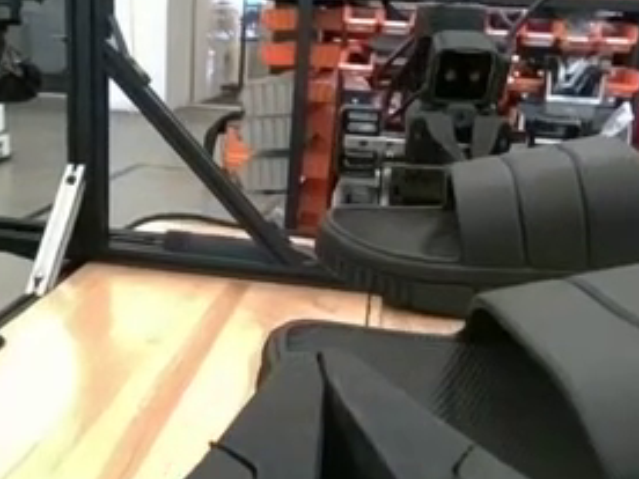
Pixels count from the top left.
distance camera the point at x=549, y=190 304 mm.
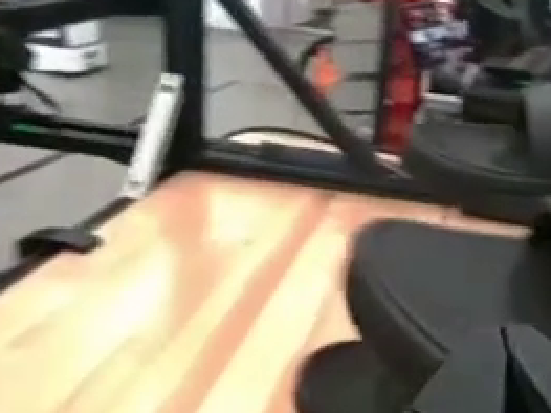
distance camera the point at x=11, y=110 900 mm.
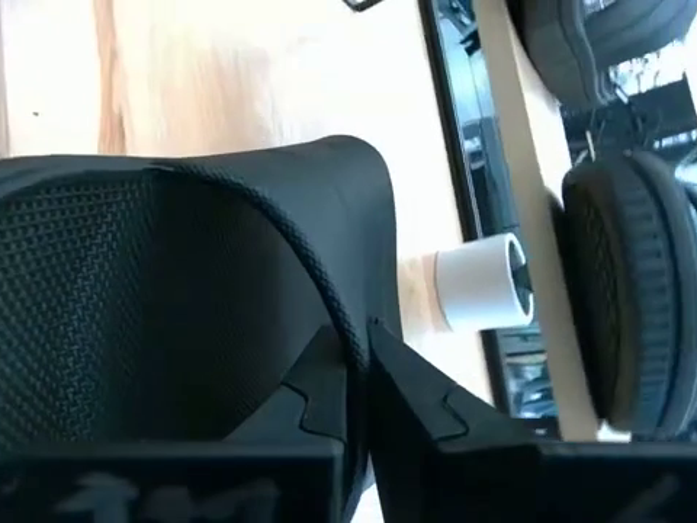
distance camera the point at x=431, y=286 501 mm.
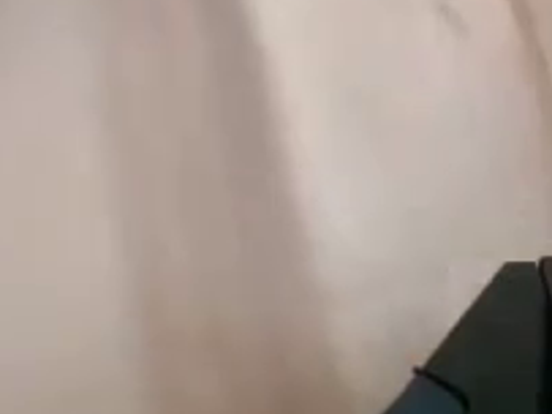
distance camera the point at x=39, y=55 140 mm.
